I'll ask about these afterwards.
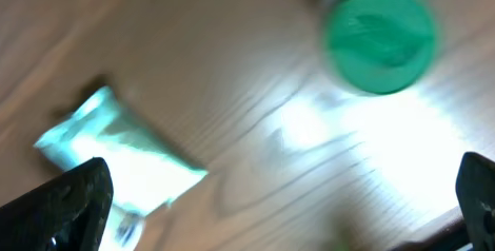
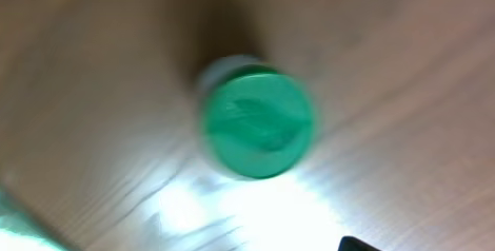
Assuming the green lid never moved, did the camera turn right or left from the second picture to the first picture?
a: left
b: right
a

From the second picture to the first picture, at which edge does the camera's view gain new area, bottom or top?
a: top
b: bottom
b

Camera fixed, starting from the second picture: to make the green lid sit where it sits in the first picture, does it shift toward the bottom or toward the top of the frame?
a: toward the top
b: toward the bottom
a

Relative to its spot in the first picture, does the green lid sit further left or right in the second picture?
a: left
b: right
a

